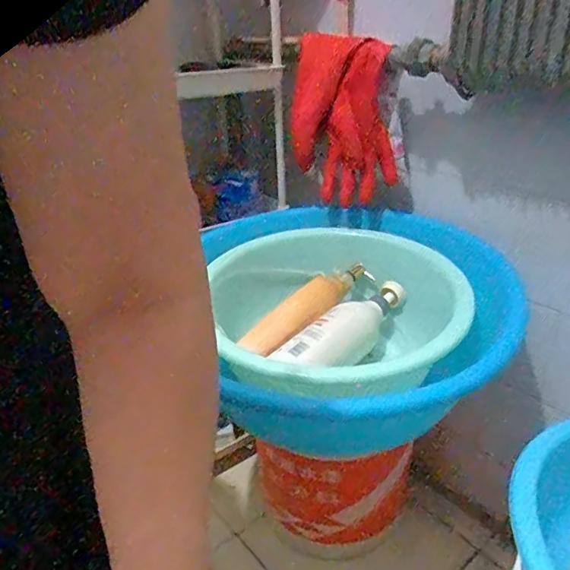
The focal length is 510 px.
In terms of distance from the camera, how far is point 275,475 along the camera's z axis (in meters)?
0.819

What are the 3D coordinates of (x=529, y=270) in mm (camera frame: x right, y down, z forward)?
(328, -19, 678)

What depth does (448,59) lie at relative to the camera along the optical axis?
59.7cm

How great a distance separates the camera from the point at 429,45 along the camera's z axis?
659 mm

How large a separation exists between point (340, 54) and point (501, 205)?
12.45 inches

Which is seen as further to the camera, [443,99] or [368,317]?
[368,317]

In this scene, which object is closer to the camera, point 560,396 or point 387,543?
point 560,396

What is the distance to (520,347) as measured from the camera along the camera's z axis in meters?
0.749

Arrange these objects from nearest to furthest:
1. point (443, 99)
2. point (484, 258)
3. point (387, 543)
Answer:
point (443, 99), point (484, 258), point (387, 543)

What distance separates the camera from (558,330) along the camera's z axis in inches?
27.55

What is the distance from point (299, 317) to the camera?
31.50 inches

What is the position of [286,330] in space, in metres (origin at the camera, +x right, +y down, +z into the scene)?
(0.003, 0.074, 0.812)

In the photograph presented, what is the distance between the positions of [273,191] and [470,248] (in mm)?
347

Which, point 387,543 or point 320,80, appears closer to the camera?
point 320,80

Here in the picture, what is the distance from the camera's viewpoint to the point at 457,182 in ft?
2.431

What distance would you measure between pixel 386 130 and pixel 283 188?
201mm

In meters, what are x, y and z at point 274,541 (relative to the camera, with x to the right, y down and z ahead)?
(-0.018, 0.447, 0.882)

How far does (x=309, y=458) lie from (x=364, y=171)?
0.457 m

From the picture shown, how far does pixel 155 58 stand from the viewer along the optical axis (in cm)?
28.3

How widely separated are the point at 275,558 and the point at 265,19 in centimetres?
87.7

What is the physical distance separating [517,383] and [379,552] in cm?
38.5

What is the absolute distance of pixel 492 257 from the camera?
0.707 meters

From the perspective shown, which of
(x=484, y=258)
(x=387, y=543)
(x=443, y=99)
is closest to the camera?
(x=443, y=99)
